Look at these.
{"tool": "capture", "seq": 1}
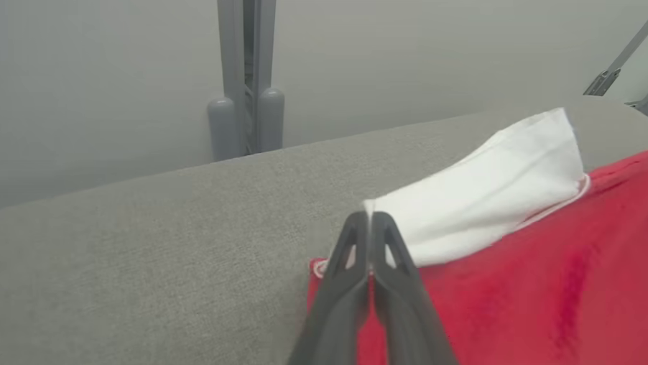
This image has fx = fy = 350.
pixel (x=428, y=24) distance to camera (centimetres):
55.6
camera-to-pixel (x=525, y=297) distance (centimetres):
24.4
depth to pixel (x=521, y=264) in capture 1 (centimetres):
25.6
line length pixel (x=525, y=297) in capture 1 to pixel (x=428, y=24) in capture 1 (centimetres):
46.2
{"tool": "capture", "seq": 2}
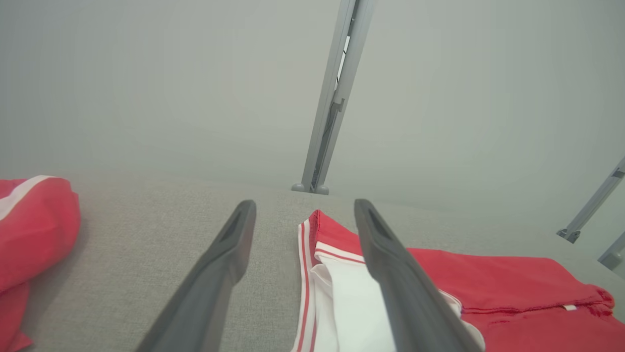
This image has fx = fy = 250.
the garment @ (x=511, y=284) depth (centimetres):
31.4
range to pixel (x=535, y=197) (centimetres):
85.8
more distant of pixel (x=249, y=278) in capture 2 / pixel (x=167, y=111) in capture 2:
pixel (x=167, y=111) in capture 2
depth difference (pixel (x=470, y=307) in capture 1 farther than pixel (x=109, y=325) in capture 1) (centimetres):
3.3
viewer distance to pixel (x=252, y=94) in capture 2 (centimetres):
61.5
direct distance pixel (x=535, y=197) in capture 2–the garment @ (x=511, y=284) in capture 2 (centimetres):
75.7
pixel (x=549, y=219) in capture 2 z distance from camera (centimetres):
91.3
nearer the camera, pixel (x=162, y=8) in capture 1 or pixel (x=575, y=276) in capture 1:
pixel (x=575, y=276) in capture 1
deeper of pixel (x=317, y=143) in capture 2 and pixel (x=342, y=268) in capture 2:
pixel (x=317, y=143) in capture 2
